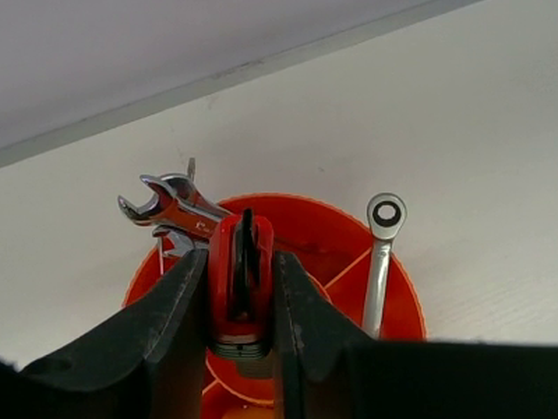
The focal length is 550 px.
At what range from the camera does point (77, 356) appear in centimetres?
7.6

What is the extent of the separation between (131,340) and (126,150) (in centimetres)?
33.7

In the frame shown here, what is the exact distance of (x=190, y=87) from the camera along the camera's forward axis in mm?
432

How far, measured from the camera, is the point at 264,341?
119 mm

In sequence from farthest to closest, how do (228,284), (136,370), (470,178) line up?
(470,178)
(228,284)
(136,370)

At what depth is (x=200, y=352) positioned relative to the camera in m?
0.116

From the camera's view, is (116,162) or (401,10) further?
(401,10)

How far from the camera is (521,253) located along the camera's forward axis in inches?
14.68

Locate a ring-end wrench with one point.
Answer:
(380, 256)

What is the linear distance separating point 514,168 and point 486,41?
0.365ft

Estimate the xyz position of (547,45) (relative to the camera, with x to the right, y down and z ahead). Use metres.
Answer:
(0.212, -0.129, 0.433)

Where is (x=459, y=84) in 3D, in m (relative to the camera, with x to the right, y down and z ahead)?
(0.138, -0.096, 0.421)

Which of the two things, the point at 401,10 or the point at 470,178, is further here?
the point at 401,10

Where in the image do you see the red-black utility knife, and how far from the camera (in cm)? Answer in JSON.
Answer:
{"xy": [240, 266], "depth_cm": 12.1}

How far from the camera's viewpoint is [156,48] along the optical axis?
38.8cm

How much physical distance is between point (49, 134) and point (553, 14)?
16.30 inches

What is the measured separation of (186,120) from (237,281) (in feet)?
1.016

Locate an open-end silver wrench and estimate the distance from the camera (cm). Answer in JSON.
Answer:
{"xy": [163, 207], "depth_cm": 25.6}

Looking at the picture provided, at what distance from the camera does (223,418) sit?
0.266 meters

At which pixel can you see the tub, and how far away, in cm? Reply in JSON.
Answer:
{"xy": [410, 307], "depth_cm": 27.0}

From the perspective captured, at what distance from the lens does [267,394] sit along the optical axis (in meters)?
0.228
